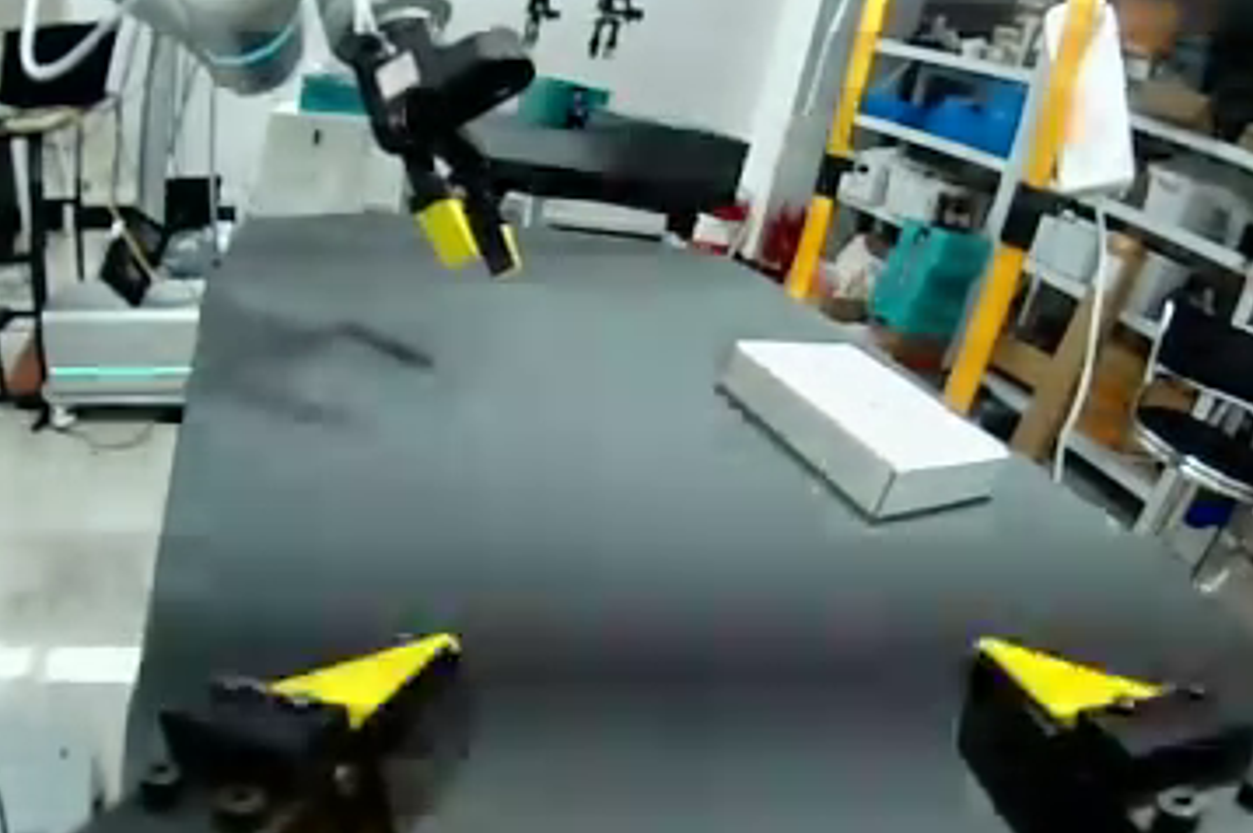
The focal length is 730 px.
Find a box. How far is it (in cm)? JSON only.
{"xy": [866, 425], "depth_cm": 52.8}
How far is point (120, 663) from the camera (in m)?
0.869
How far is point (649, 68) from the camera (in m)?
3.361
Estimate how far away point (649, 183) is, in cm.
161.7
